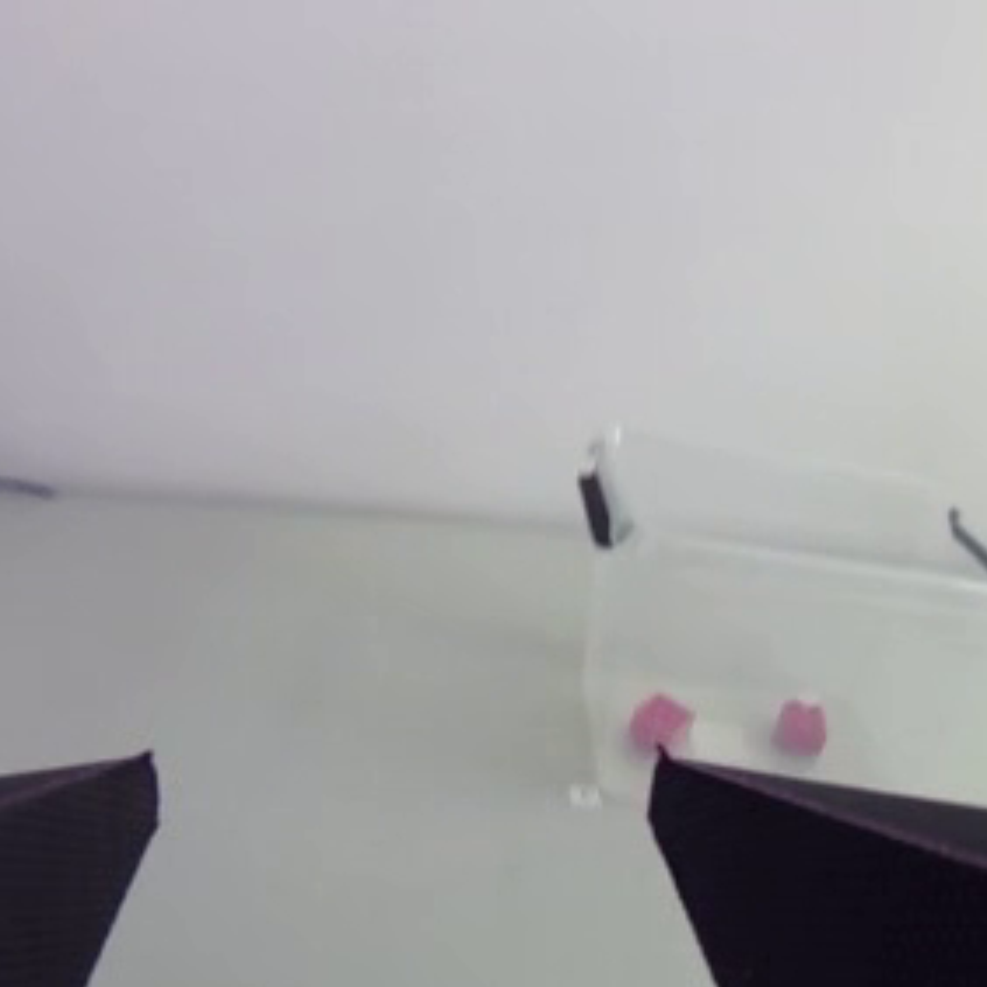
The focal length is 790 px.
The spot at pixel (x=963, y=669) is 12.3 centimeters above the table.
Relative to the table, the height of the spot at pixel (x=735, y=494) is 14.8 centimeters.
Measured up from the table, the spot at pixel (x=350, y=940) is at 0.0 centimeters.
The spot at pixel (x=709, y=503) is 13.9 centimeters above the table.
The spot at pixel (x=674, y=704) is 7.9 centimeters above the table.
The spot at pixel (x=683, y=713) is 7.3 centimeters above the table.
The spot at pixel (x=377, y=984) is 0.0 centimeters above the table.
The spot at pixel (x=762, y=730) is 6.4 centimeters above the table.
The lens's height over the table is 32.1 centimeters.
